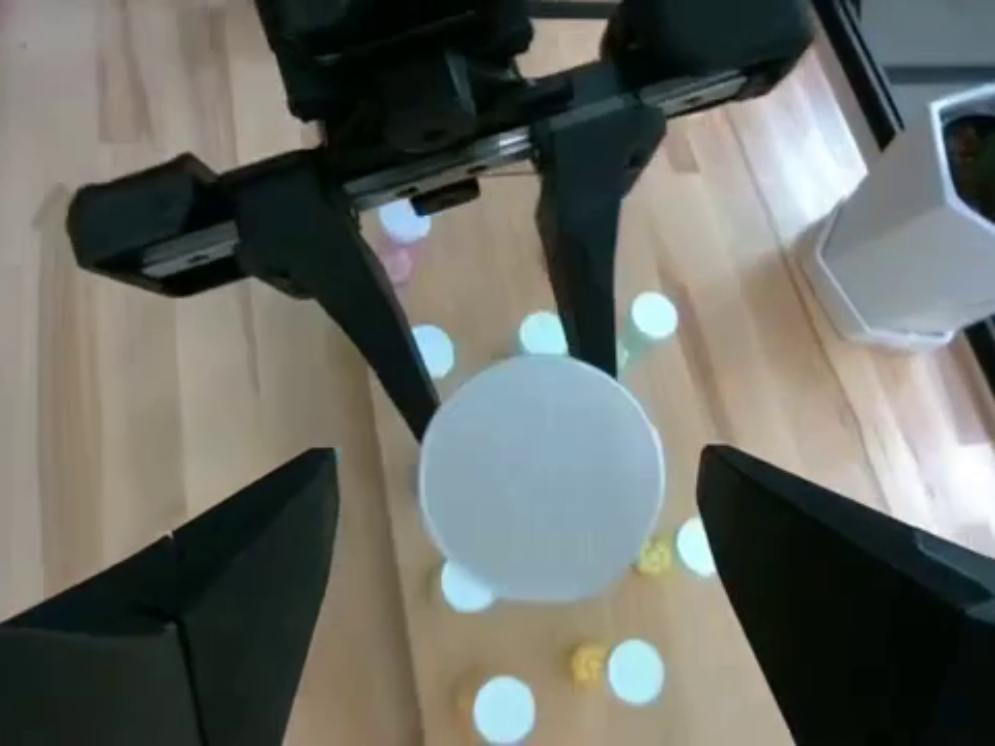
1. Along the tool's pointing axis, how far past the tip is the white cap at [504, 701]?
11.6 centimetres
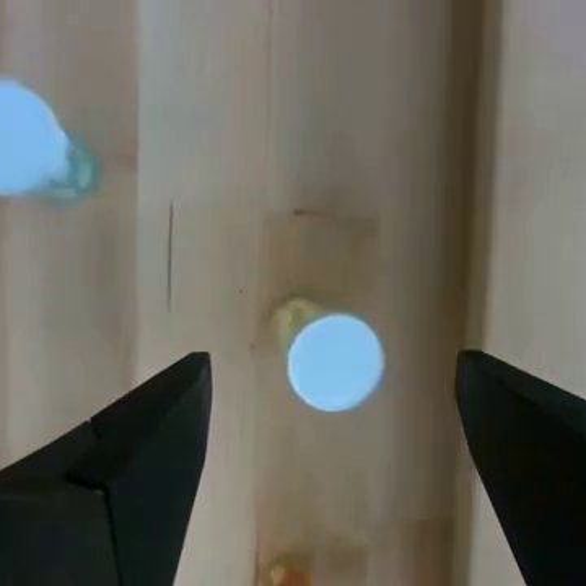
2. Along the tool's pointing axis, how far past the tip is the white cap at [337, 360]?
1.9 centimetres
